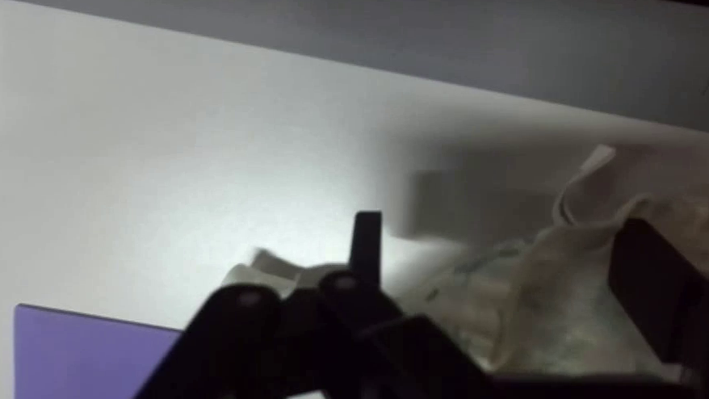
depth of pixel (553,22)
Answer:
Around 16.8 centimeters.
depth of the cloth seen at (560,289)
Answer:
Around 16.7 centimeters.
depth of pixel (379,367)
Answer:
Around 9.4 centimeters.
depth of pixel (246,266)
Answer:
Around 19.5 centimeters.
